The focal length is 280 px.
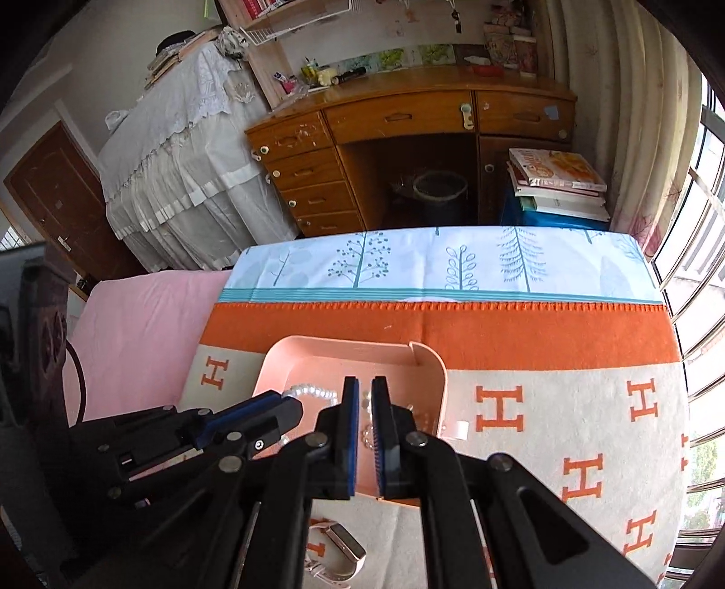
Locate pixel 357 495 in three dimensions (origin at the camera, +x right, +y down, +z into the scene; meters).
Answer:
(-0.006, 0.168, 0.214)

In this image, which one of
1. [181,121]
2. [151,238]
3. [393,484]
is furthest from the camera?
[151,238]

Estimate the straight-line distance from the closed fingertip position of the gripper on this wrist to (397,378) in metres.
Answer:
0.141

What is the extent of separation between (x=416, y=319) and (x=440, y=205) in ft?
2.974

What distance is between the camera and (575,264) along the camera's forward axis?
0.268 meters

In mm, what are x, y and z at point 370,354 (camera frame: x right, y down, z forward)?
(7, 39, 261)

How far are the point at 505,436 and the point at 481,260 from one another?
0.203 meters

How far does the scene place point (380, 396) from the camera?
10.3 centimetres

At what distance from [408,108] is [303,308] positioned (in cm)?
74.8

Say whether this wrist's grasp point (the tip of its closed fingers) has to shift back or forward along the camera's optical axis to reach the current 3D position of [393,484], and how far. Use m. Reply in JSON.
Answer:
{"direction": "back", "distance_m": 0.062}

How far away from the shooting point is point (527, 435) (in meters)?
0.198

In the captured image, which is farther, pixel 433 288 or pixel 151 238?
pixel 151 238

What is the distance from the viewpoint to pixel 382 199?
1258mm

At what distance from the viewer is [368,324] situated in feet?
1.009

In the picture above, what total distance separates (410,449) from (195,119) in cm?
131.5

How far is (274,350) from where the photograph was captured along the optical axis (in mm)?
272

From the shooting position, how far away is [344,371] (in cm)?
28.4

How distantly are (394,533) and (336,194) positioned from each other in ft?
3.690

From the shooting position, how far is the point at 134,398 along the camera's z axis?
53.2 centimetres

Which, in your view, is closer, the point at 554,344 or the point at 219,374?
the point at 554,344

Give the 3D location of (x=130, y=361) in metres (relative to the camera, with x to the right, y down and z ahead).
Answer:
(-0.709, 0.150, 0.614)

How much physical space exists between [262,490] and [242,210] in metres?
1.239

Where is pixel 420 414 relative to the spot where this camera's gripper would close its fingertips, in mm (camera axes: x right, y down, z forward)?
(51, 56, 107)

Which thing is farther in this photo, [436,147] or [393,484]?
[436,147]

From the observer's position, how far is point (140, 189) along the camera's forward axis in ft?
3.490

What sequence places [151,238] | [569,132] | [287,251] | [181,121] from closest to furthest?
[287,251] < [569,132] < [181,121] < [151,238]

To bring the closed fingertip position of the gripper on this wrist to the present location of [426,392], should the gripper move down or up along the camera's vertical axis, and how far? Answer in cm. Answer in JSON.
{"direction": "down", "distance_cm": 3.7}
